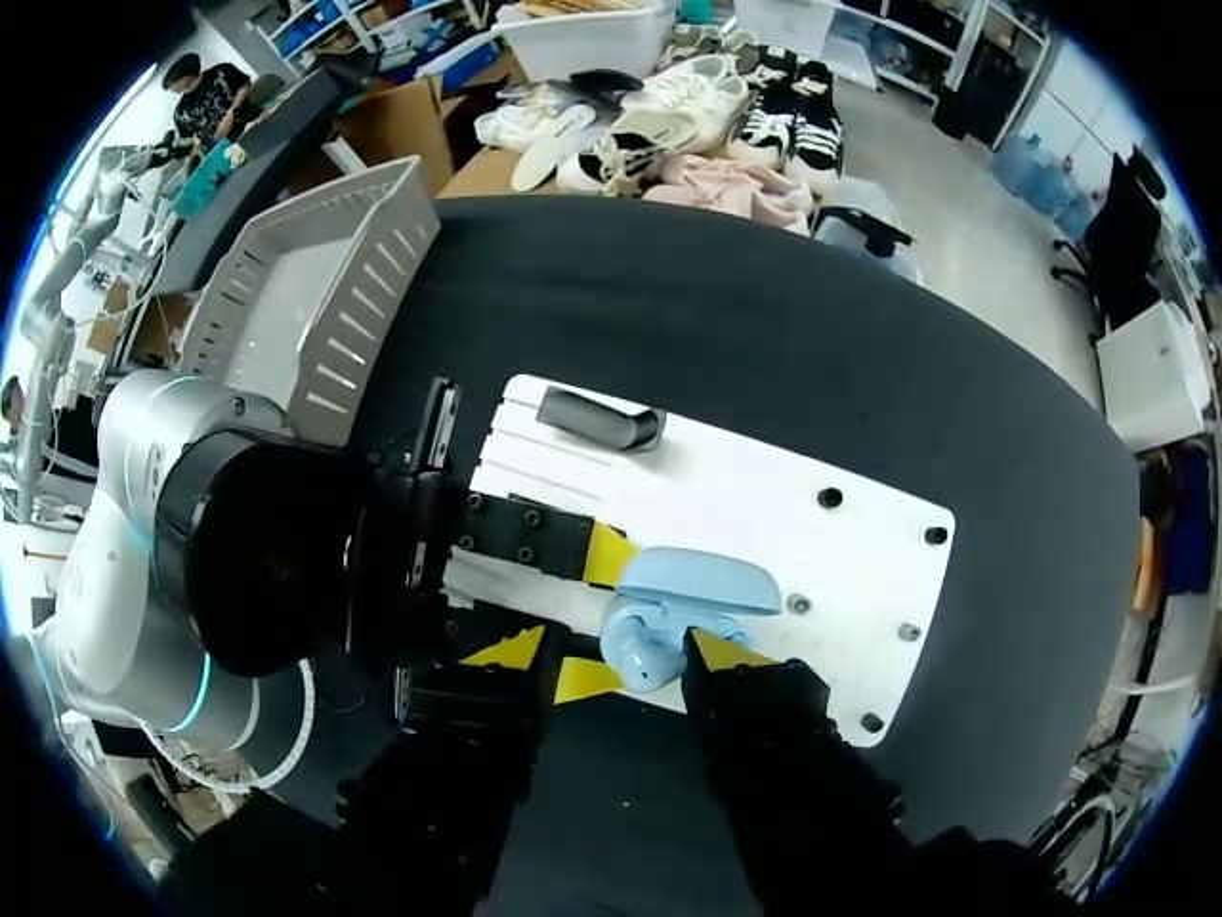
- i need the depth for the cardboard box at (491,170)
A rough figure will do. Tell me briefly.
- Seen from the camera, the cardboard box at (491,170) lies at a depth of 59 cm.
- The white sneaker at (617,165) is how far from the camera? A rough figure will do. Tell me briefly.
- The white sneaker at (617,165) is at a depth of 48 cm.
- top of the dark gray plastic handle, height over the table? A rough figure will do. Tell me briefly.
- The top of the dark gray plastic handle is 4 cm above the table.
